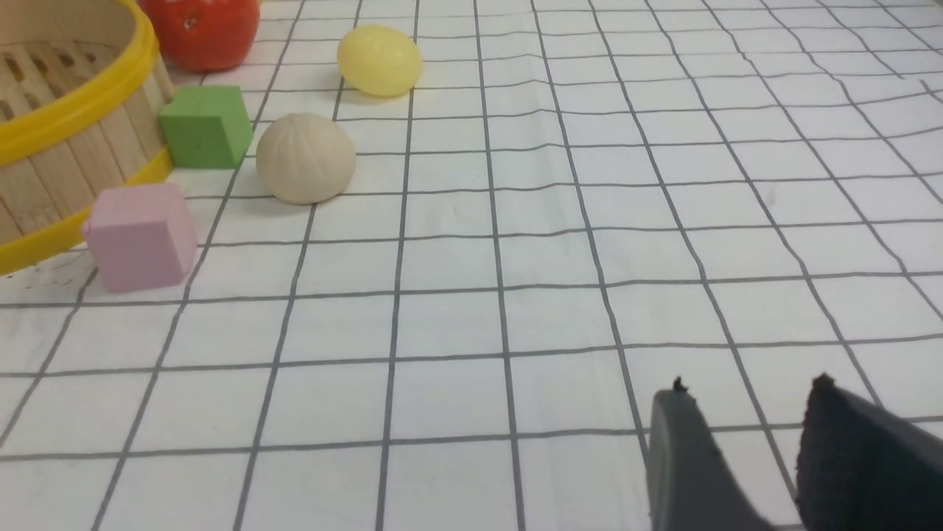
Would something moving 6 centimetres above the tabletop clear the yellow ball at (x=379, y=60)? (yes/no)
Yes.
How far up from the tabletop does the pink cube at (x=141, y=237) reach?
Roughly 3.8 centimetres.
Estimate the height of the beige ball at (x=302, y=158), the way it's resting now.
Roughly 3.8 centimetres.
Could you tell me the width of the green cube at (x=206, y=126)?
Roughly 5.0 centimetres.
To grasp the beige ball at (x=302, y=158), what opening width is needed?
Roughly 5.0 centimetres.
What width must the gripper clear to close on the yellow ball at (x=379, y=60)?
Roughly 5.4 centimetres.
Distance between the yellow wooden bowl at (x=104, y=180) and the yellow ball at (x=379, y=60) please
Roughly 17.6 centimetres.
